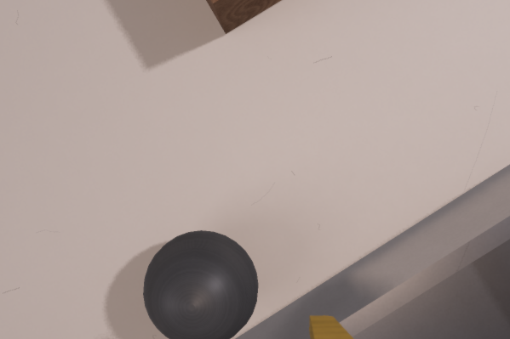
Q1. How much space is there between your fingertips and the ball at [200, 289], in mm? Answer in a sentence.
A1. From the end effector fingertips to the ball at [200, 289] it is 53mm.

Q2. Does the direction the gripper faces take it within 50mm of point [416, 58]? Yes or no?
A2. No.

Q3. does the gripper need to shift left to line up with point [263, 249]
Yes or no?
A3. No.

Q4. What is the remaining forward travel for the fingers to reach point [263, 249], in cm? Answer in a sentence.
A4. Projected onto the approach axis, the distance from the fingertips to point [263, 249] comes to 8.5cm.

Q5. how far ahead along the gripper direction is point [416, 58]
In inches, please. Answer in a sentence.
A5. Depth-wise, along the approach, point [416, 58] lies in front of the fingers by 4.1in.

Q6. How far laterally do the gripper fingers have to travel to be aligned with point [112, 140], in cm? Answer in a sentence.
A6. Measured left/right from the fingertips, point [112, 140] sits 3.4cm left.

